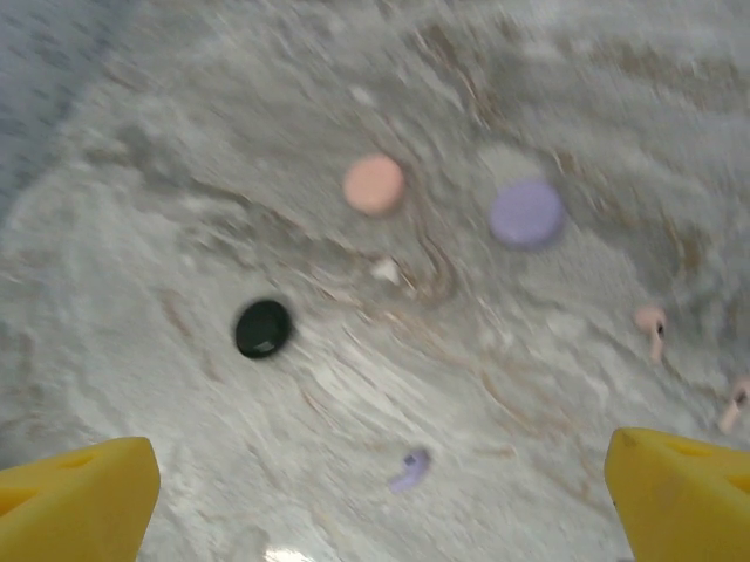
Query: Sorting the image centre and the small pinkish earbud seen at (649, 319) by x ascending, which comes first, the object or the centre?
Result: the centre
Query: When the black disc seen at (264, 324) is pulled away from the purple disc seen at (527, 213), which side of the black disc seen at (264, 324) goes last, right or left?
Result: right
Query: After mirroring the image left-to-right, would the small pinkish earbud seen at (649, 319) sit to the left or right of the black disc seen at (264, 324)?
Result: left
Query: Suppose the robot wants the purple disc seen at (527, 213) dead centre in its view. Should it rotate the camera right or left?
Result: right
